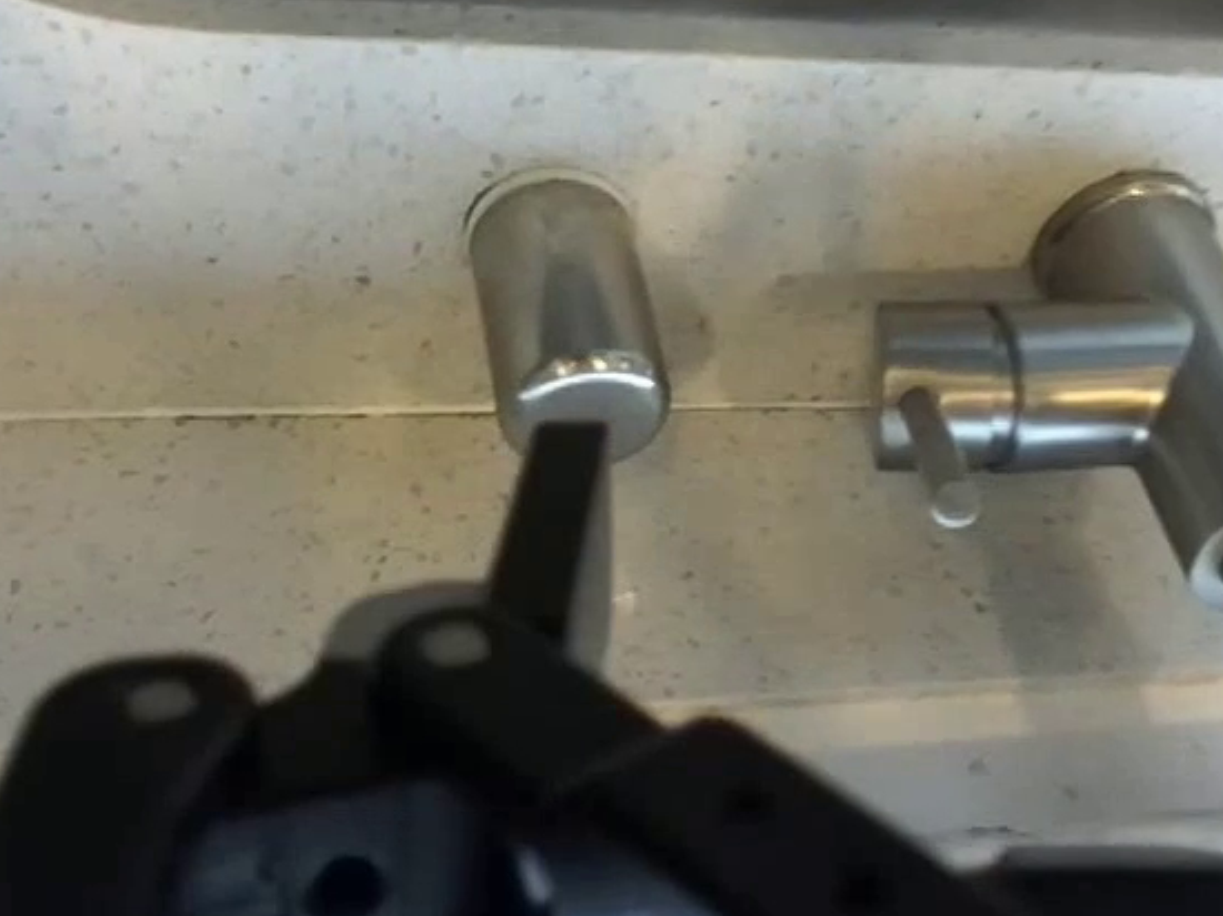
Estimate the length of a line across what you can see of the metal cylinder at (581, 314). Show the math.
Real size ≈ 4.2 cm
Opposite edges: (483, 333), (651, 302)
Size in pixels = sqrt((651 - 483)^2 + (333 - 302)^2) = 171 px
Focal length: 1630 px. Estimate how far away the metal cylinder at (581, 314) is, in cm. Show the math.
Depth = focal length * real size / size in pixels = 1630 * 4.2 / 171 = 40.0 cm
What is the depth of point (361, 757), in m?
0.112
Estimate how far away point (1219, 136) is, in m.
0.456
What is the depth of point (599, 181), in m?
0.425
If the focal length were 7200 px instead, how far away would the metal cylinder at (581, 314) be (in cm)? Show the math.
Depth = focal length * real size / size in pixels = 7200 * 4.2 / 171 = 176.8 cm
